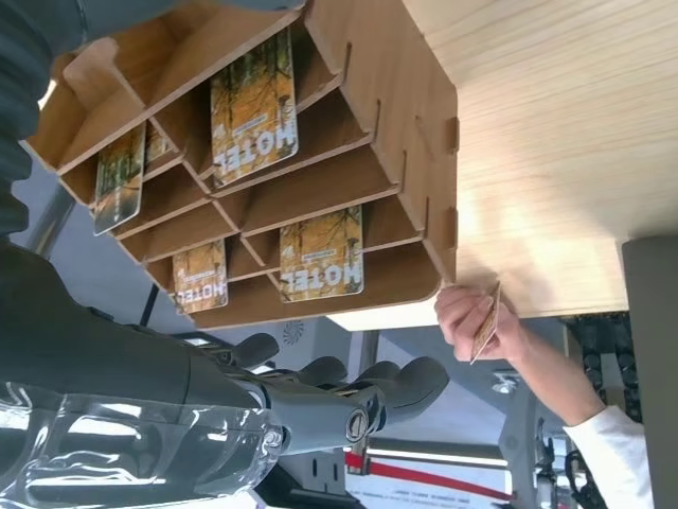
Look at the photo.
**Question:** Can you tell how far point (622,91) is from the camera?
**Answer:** roughly 0.273 meters

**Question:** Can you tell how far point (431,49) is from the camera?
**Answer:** roughly 0.265 meters

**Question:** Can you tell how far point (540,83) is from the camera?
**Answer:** roughly 0.276 meters

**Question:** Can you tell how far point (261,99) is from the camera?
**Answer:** roughly 0.200 meters

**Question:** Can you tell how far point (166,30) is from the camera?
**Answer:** roughly 0.240 meters

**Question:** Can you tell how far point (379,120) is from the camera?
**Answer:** roughly 0.193 meters

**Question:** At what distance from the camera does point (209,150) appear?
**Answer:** roughly 0.239 meters

